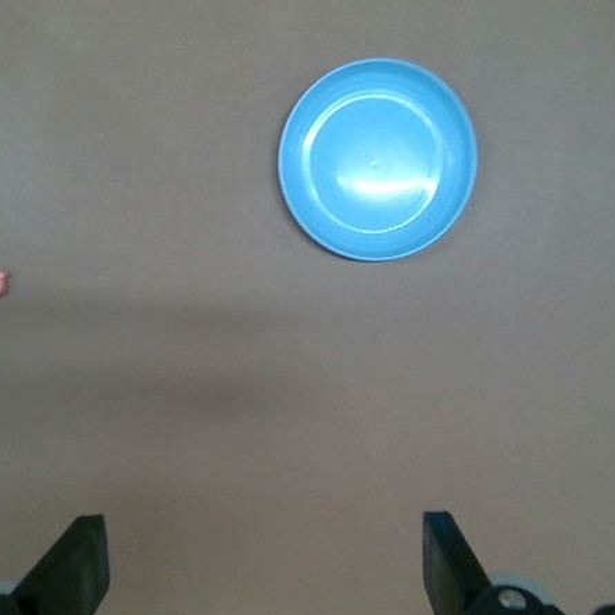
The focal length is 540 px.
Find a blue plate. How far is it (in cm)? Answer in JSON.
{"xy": [376, 161], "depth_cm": 55.1}
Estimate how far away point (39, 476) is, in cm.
61.8
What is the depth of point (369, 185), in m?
0.555
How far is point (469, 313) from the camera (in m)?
0.577
